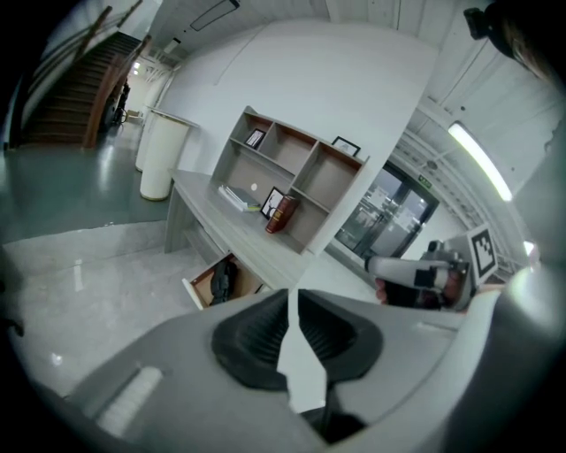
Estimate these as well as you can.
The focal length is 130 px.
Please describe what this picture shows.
The picture is a tilted fisheye view from a gripper-mounted camera of a white-walled indoor space, with a desk and shelving unit, an open drawer containing something black, and a staircase in the background.
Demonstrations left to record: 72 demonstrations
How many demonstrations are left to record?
There are 72 demonstrations left to record.
Which object, the spot at column 301, row 225 or the open drawer located at column 196, row 287, has more distance to the camera?
the spot at column 301, row 225
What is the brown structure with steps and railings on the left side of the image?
A staircase
